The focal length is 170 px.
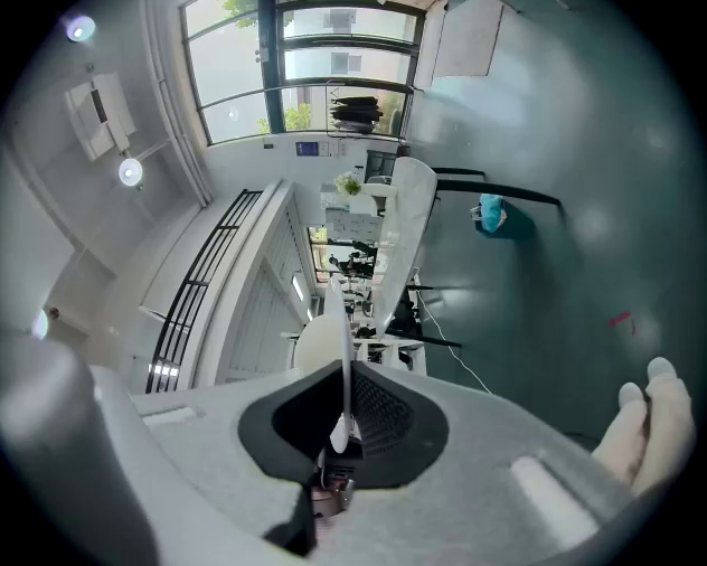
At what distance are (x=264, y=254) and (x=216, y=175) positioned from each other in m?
2.862

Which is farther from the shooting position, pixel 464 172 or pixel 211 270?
pixel 211 270

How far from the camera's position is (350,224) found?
12.870 ft

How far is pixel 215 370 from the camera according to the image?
1497mm

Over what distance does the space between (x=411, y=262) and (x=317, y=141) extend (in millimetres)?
3412

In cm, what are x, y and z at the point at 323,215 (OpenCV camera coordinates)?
(-77.2, -177.1, 420.3)

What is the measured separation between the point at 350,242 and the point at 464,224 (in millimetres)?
4321

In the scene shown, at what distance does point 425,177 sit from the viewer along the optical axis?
1.741 feet

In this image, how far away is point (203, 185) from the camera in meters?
2.947

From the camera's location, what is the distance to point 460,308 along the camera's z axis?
1.325 m

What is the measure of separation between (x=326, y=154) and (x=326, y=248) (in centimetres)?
313.7

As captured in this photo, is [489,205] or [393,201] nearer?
[489,205]

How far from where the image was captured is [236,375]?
2.156 m

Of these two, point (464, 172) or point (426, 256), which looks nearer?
point (464, 172)

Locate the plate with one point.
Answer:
(339, 332)

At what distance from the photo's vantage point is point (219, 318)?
5.838ft

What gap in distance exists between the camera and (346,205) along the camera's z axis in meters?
3.569

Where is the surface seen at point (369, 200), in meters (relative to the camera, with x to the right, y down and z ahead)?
(0.344, -1.721, 3.323)
